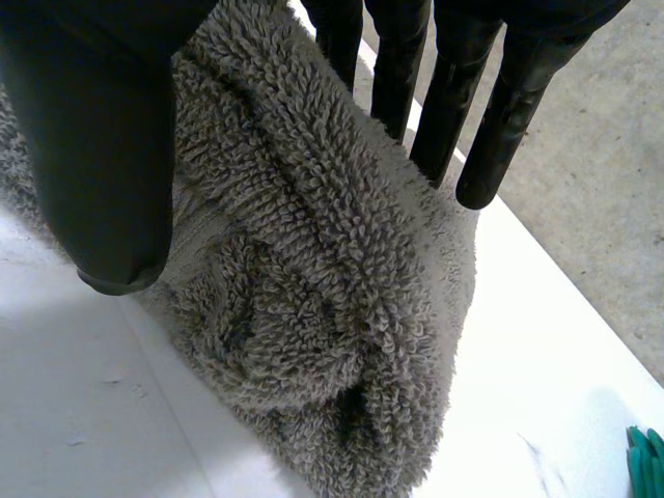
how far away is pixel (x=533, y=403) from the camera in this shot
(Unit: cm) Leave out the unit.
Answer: 24.1
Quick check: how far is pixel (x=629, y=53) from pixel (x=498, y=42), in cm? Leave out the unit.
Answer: 15.0
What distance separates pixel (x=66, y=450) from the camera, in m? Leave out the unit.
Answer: 0.090
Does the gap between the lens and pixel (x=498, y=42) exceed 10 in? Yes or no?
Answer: Yes.
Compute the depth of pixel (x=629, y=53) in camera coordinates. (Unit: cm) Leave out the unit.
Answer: 46.5
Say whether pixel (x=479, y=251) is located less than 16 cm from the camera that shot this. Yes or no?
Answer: No.
